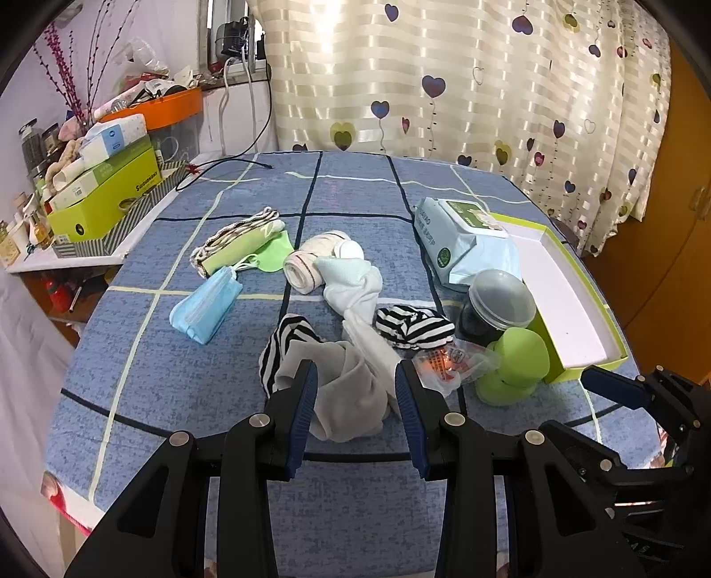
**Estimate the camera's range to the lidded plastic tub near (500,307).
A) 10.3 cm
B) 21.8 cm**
B

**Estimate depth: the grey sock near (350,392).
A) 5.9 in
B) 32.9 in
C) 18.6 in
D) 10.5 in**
A

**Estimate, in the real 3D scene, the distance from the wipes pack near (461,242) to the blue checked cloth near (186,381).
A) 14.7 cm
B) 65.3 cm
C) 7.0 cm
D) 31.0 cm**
D

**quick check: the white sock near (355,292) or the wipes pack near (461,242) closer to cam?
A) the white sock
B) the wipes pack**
A

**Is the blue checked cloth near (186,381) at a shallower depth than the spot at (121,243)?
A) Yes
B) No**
A

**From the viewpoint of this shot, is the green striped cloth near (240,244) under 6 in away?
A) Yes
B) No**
B

